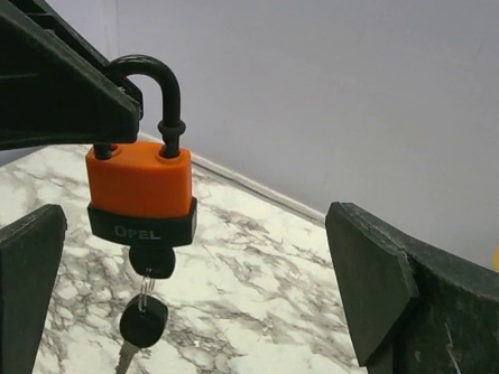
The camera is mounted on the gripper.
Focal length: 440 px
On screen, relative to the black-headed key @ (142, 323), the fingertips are higher.
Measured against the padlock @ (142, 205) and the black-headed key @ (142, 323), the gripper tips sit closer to the padlock.
